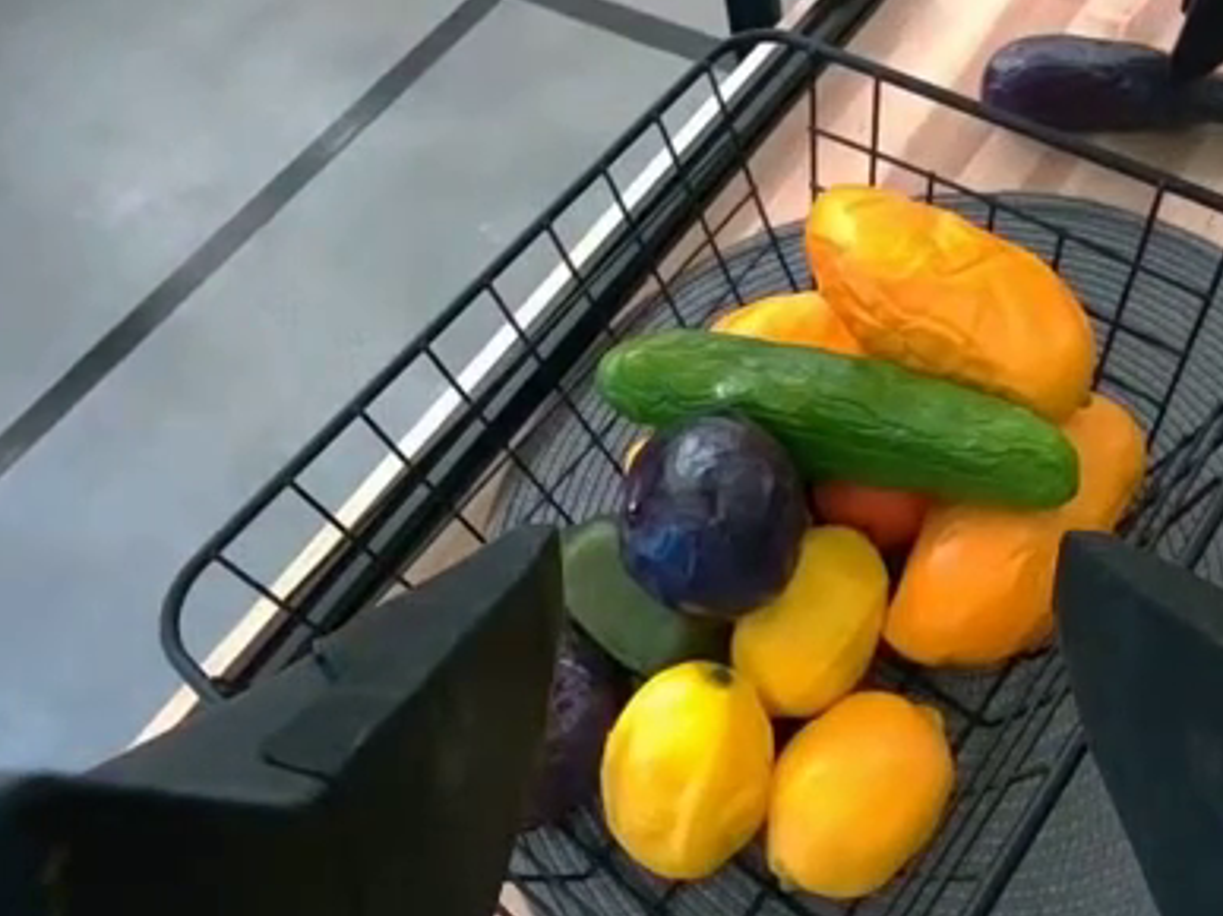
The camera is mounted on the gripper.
**Question:** What does the orange mango measure lengthwise (m)? Round it. Tell me briefly.
**Answer:** Roughly 0.10 m.

**Question:** please estimate depth for the green cucumber
Answer in m. Round it. Tell me briefly.
**Answer:** Somewhere near 0.33 m.

**Question:** How wide does the purple plum measure (m)? Round it. Tell me briefly.
**Answer:** 0.06 m wide.

